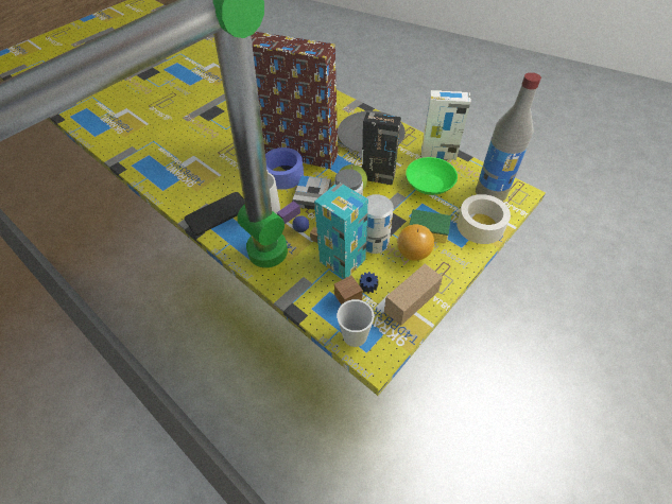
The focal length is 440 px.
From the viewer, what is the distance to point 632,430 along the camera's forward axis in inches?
59.88

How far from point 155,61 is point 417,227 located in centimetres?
56.6

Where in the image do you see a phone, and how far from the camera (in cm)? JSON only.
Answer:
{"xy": [214, 213], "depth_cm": 102.7}

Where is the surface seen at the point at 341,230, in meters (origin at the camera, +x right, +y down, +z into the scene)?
(0.009, -0.039, 0.796)

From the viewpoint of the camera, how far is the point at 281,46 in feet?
3.007

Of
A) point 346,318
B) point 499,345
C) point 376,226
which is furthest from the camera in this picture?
point 499,345

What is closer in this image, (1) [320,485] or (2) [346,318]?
(2) [346,318]

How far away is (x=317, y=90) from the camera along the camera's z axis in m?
0.951

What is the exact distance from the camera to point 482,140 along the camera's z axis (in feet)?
8.119

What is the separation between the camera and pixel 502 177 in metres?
0.971

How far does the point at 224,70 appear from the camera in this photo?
24.34 inches

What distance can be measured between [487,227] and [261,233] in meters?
0.472

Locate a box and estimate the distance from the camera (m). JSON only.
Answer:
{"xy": [342, 229], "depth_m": 0.791}

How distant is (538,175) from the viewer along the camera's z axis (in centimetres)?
229.3

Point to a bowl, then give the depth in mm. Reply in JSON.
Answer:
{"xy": [431, 175], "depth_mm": 1092}

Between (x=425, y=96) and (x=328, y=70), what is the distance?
2004 mm

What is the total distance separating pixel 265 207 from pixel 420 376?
109.5 centimetres

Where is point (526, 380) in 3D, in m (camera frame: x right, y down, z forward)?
(0.709, 0.479, 1.637)

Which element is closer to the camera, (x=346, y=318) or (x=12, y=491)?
(x=346, y=318)

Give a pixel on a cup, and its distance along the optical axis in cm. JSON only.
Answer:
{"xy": [355, 320], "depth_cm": 83.6}

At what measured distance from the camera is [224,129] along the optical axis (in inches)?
48.39
